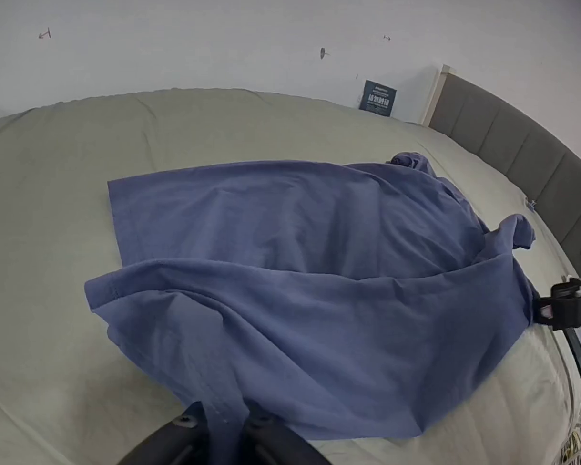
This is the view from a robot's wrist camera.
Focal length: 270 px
Question: Do you think the point at (242, 50) or the point at (302, 111) is closer to the camera?
Answer: point at (302, 111)

Question: Depth check: is the point at (313, 247) in front of the point at (260, 89) from the camera's point of view? Return a boolean.
Answer: True

Question: Give me the range from the camera to the point at (8, 297). (Unit: meters) Round it. Leave out the unit.
Answer: 0.13

Question: What is the distance between the camera and the point at (0, 315)? (Unit: meters) Round it. Leave out the unit.
Answer: 0.12

Question: What's the range from the camera to the point at (178, 231)? (Unit: meters) Round it. Leave out the unit.
Answer: 0.22

